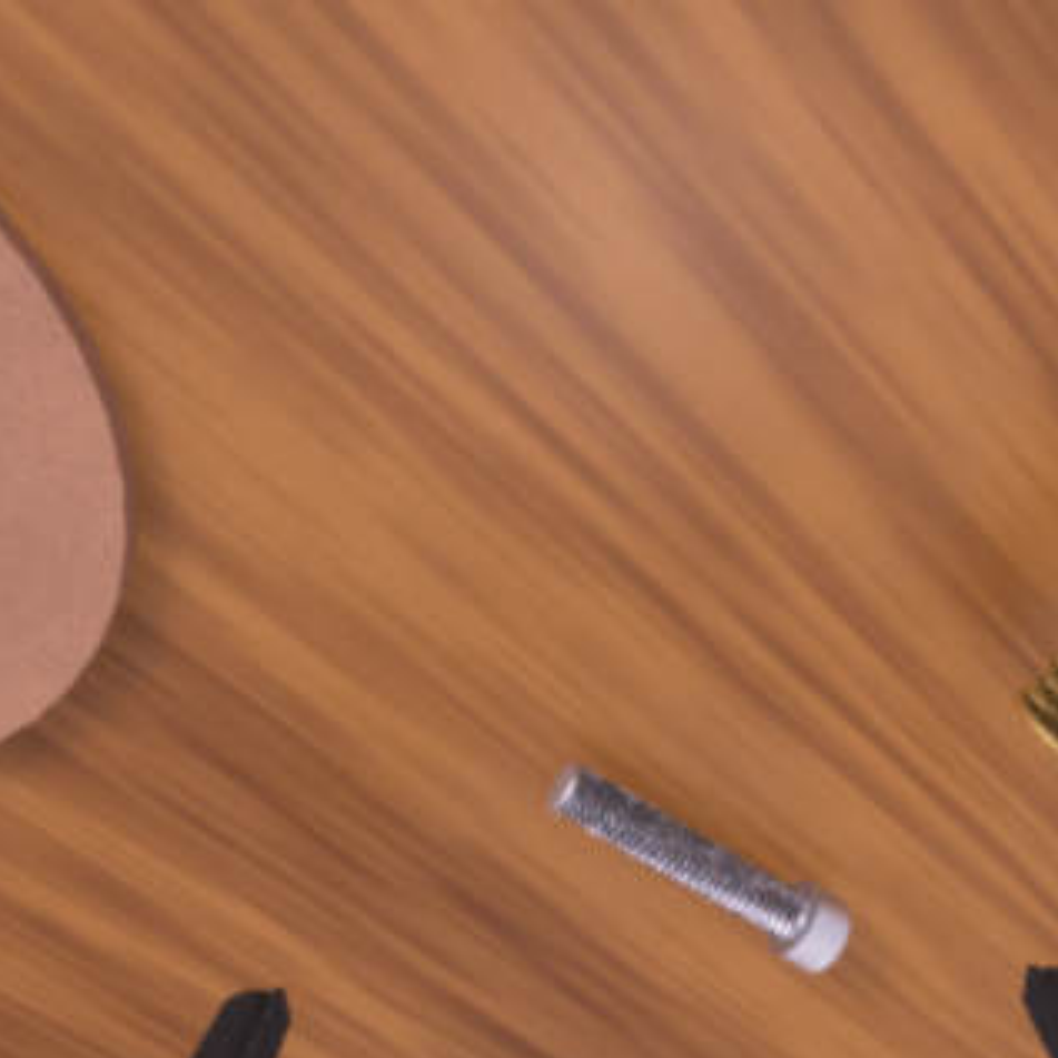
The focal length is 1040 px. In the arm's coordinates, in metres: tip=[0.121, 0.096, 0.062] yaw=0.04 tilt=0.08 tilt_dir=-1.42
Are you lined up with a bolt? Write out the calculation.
Bolt: at (705, 866)
Where the gripper would land: (650, 885)
Gap right in the image: about 0.008 m
Gap up in the image: about 0.011 m
Image right, in the arm's axes = (cos(yaw), sin(yaw)) = (cos(0.04), sin(0.04)) = (0.999, 0.040)
Image up, in the arm's axes = (-sin(yaw), cos(yaw)) = (-0.040, 0.999)
Move = gap right * image right + gap up * image up = 0.008 * (0.999, 0.040) + 0.011 * (-0.040, 0.999) = (0.008, 0.011) m
Goal = tip + move = (0.121, 0.096) + (0.008, 0.011) = (0.129, 0.107) m
Distance to move = sqrt(0.008^2 + 0.011^2) = 0.014 m
Lined up (within 0.02 m)? 0.014 < 0.02, so yes
